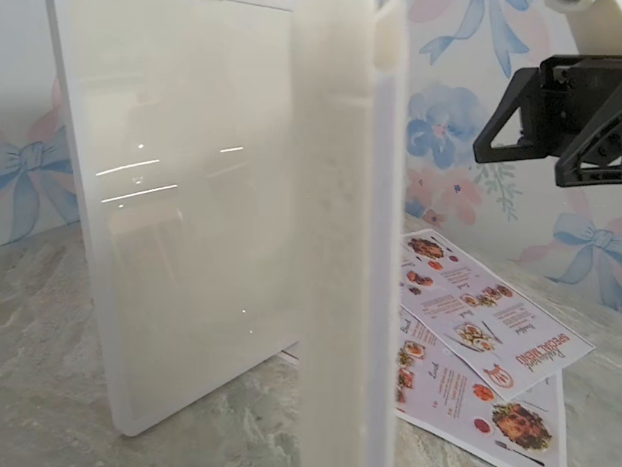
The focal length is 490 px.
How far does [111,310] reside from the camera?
1.156 ft

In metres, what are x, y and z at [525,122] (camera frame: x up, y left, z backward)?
(0.078, -0.162, -0.354)

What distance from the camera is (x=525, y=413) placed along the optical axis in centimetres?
48.5

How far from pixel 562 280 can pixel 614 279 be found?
0.08 metres

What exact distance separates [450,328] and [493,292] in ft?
0.44

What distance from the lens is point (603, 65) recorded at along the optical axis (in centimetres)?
30.6

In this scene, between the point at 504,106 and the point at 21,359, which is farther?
the point at 21,359

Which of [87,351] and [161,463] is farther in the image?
[87,351]

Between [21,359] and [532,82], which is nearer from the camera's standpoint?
[532,82]

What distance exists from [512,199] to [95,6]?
69.6 centimetres

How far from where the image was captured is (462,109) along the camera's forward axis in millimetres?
816

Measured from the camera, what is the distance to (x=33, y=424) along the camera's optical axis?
1.232 ft

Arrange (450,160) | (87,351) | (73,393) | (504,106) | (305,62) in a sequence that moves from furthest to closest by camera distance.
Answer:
(450,160) > (87,351) > (73,393) > (504,106) > (305,62)

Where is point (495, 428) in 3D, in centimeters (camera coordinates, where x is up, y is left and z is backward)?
(-17.3, -17.6, -45.8)

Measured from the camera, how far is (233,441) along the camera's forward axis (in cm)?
39.6

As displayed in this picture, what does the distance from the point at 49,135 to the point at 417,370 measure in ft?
1.56

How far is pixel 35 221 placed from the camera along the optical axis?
59.9 centimetres

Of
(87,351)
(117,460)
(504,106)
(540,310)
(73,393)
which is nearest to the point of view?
(504,106)

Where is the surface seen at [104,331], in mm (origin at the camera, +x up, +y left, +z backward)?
(-63, 142, -354)

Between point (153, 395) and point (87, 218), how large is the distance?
0.456 ft

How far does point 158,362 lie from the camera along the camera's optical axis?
38.5cm

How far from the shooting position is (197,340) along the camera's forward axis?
41.1 cm

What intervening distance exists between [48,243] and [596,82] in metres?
0.55
